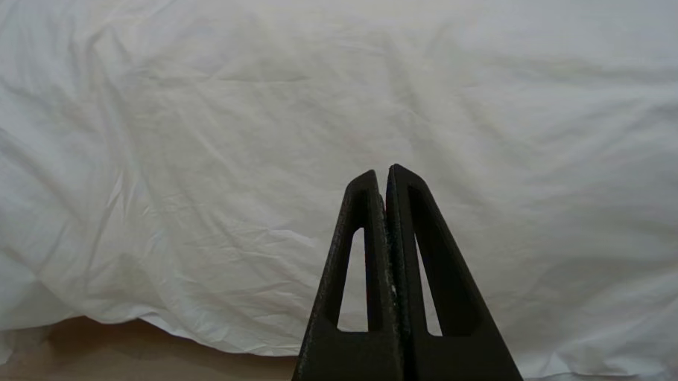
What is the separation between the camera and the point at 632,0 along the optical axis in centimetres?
45.4

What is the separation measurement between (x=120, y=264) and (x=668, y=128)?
59.3 cm

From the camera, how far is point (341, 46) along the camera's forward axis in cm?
48.8

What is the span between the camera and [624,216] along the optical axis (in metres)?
0.458

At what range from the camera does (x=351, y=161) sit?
1.637ft

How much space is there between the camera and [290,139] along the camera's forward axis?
50.8 cm

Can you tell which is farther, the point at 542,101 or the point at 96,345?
the point at 96,345

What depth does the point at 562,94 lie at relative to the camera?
17.76 inches

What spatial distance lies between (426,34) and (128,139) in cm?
33.7

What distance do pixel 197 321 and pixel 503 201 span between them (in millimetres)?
413

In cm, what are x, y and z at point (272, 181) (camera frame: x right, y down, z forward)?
(-7.1, -0.9, 52.1)

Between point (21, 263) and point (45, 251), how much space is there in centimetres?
6.2

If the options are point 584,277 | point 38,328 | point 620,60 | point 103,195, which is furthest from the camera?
point 38,328

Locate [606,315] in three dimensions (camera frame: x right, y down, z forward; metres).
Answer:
(0.283, 0.132, 0.504)

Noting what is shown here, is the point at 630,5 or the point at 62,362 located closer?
the point at 630,5

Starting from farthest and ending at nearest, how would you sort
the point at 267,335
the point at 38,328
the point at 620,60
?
the point at 38,328, the point at 267,335, the point at 620,60

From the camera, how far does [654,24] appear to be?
0.442m

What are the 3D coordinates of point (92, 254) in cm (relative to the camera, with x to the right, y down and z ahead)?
(-29.0, 7.6, 56.9)

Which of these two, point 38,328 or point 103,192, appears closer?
point 103,192

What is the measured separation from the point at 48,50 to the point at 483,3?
463mm

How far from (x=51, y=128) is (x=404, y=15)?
0.396 meters

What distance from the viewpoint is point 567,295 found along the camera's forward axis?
49.8 centimetres

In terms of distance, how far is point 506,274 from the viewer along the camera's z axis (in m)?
0.497
